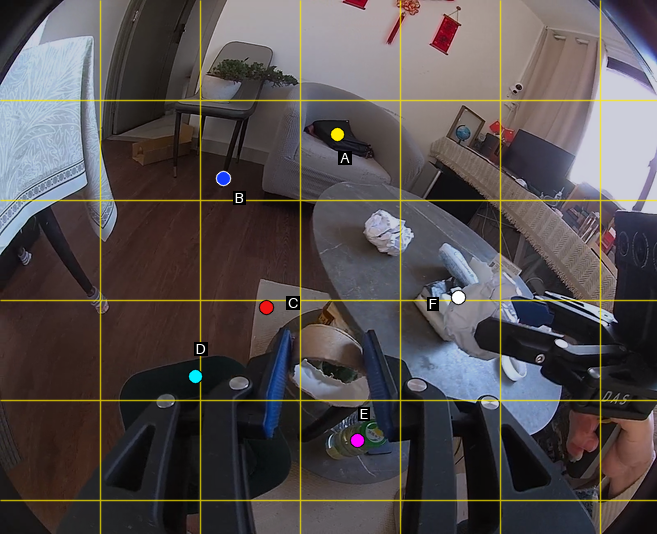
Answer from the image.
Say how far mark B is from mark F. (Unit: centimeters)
136 cm.
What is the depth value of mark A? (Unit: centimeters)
123 cm.
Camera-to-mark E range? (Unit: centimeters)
34 cm.
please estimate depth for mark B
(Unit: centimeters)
122 cm.
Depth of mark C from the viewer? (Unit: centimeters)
81 cm.
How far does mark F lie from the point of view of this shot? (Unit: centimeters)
13 cm.
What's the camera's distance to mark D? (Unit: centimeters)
35 cm.
